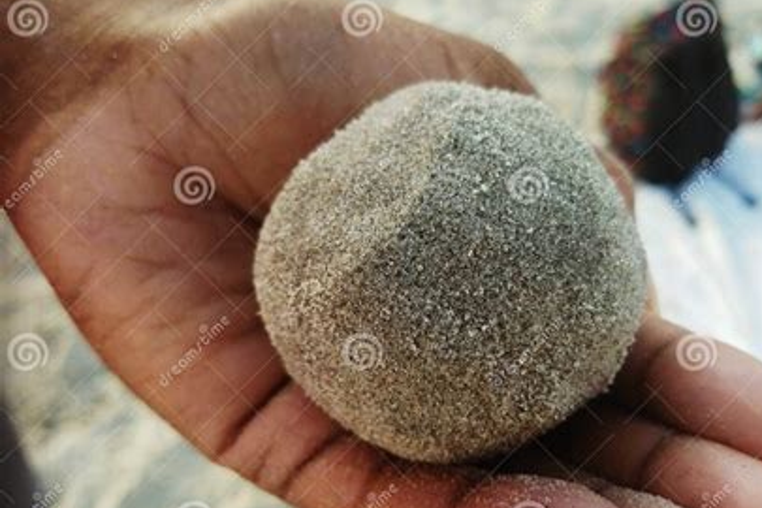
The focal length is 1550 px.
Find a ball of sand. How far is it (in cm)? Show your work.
Pixel: (450, 271)
Edges: (262, 301), (638, 245)
Span in the image = √((638 - 262)² + (301 - 245)²) = 380 px
Actual span ≈ 6.3 cm
Depth = focal length × actual span / span in the image = 1550 × 6.3 / 380 = 25.7 cm
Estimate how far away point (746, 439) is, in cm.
28.2
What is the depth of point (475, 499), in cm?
27.4
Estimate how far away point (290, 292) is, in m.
0.262
